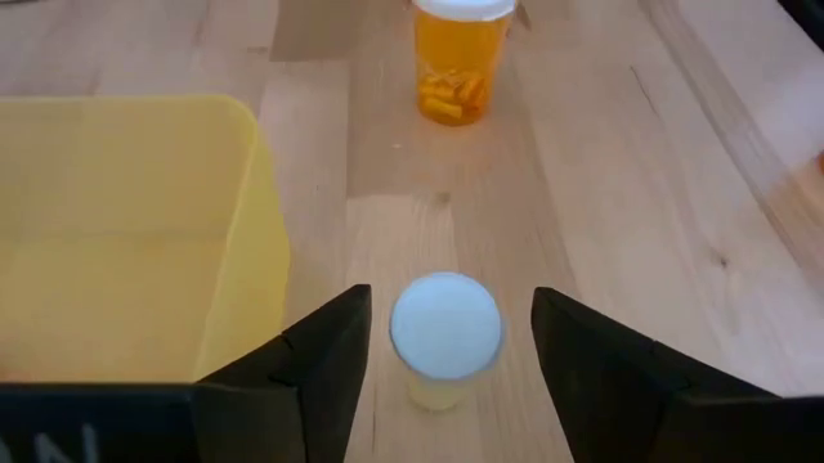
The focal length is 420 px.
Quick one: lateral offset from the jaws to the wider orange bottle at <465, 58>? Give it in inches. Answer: 0.4 in right to line up with the wider orange bottle at <465, 58>.
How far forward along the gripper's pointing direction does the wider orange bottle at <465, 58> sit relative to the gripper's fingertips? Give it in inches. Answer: Roughly 4.0 in.
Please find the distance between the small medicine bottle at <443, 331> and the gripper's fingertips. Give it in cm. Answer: The small medicine bottle at <443, 331> is 1.2 cm away.
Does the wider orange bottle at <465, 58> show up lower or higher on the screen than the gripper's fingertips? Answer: The wider orange bottle at <465, 58> is higher in the camera image.
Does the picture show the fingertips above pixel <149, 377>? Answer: Yes.
